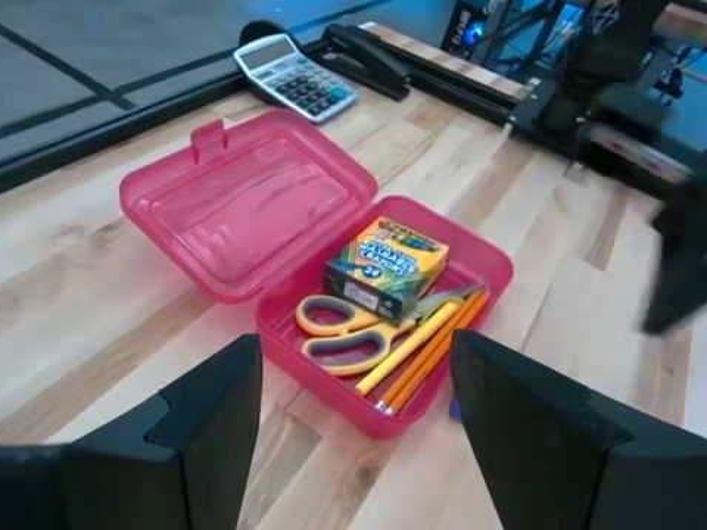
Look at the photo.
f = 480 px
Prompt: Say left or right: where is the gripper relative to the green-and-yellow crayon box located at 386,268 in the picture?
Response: Left.

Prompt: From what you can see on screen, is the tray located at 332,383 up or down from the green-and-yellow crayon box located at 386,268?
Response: Down.

